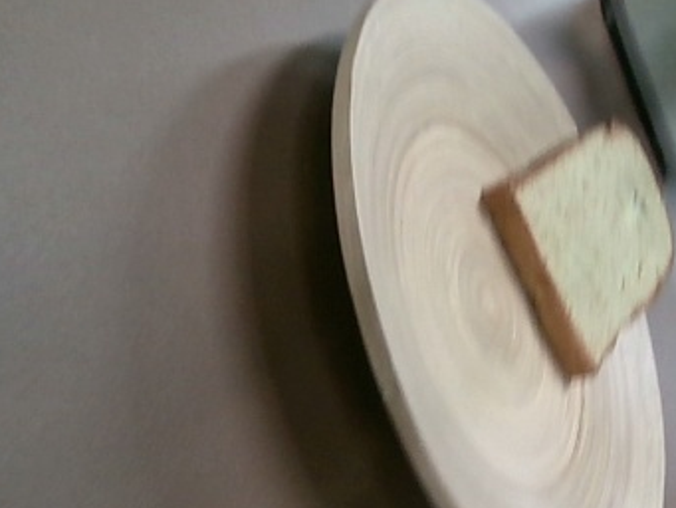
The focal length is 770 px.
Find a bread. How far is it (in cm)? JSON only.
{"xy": [577, 219], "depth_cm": 43.0}
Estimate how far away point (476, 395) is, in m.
0.338
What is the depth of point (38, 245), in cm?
19.4
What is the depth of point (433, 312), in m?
0.318
